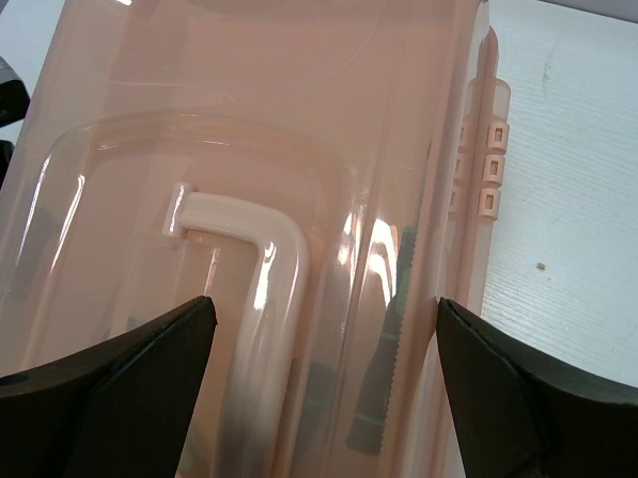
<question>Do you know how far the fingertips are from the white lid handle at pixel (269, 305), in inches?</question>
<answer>0.8</answer>
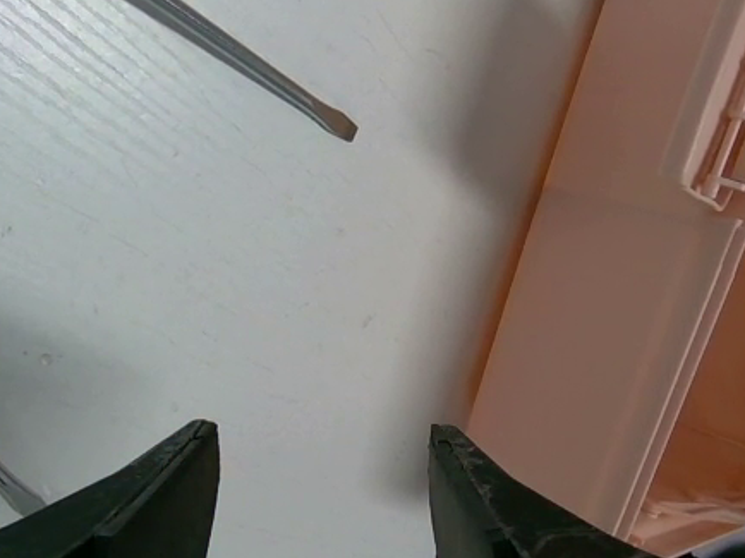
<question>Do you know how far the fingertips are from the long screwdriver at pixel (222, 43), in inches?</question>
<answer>5.5</answer>
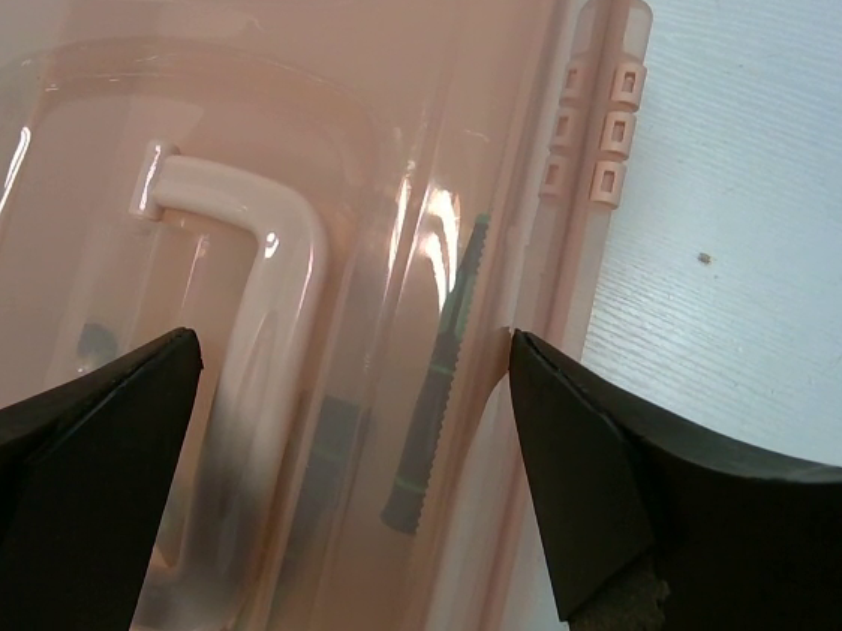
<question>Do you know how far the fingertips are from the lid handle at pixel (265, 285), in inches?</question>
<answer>1.1</answer>
